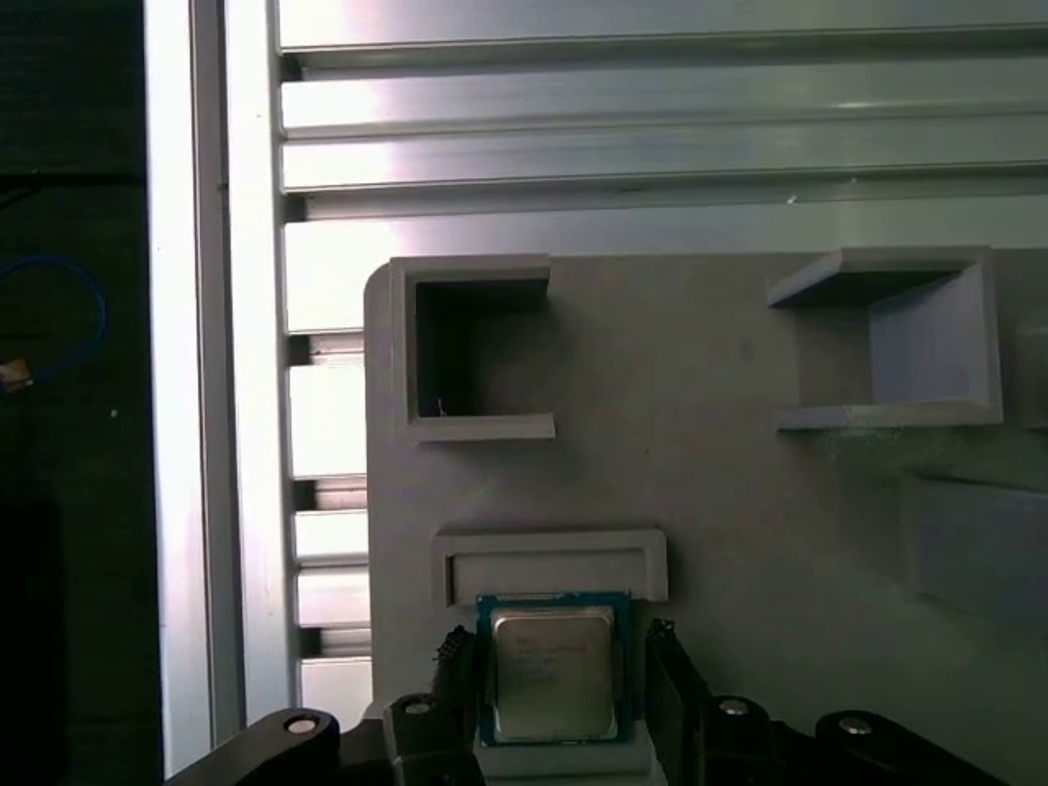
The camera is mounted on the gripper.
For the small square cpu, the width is 33 mm.
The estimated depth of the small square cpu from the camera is 154 mm.
